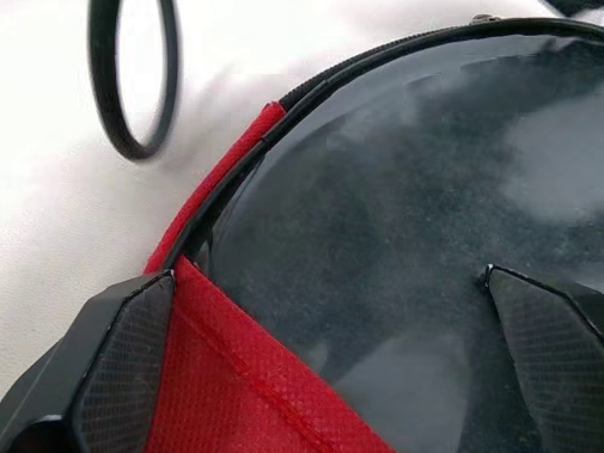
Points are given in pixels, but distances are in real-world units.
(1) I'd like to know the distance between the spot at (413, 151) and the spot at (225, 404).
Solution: about 7.7 cm
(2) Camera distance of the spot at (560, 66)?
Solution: about 14.1 cm
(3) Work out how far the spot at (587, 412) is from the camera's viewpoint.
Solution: about 6.9 cm
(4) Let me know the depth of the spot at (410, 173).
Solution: about 12.0 cm
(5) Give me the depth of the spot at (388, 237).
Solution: about 11.1 cm
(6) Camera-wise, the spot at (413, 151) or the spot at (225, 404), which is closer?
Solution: the spot at (225, 404)
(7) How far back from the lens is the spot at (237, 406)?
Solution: about 8.7 cm
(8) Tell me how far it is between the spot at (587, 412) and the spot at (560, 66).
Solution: about 10.8 cm
